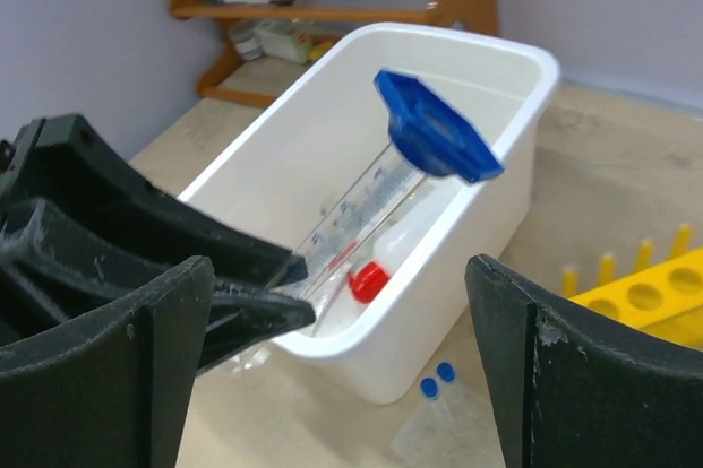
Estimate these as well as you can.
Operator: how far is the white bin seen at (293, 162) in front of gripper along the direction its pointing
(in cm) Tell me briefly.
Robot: Around 28.0 centimeters forward.
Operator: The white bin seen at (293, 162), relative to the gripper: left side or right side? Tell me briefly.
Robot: Left, judging by the image.
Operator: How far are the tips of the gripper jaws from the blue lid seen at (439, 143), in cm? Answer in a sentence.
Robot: Distance is 5.1 centimeters.
